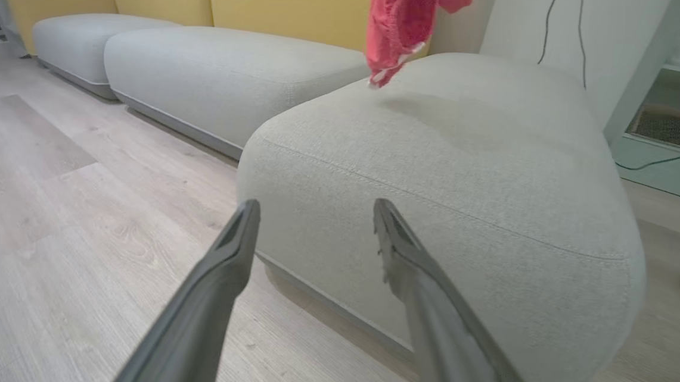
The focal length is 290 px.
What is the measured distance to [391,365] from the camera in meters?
0.528

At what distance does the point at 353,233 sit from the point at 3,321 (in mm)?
695

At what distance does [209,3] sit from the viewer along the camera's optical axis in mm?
1587

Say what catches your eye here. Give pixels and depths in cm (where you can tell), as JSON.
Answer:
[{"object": "red garment", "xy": [403, 15]}, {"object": "seat", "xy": [451, 165], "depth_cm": 38.4}]

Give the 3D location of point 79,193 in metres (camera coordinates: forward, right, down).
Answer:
(0.825, -0.793, 0.010)

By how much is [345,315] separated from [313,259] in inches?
4.63

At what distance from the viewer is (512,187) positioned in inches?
14.01

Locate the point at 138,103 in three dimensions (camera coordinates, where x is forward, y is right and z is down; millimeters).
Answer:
(1208, -894, -386)

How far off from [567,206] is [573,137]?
0.691 ft

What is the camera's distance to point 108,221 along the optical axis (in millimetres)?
746

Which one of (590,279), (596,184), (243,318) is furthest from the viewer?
(243,318)

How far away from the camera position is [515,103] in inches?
23.29

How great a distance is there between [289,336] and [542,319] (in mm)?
408

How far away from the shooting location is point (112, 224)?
28.99 inches

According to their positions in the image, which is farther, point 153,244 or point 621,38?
point 621,38

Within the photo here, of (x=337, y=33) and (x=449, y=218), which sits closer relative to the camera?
(x=449, y=218)

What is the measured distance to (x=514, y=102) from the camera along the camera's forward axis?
598 millimetres

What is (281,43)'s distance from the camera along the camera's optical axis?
1.043m
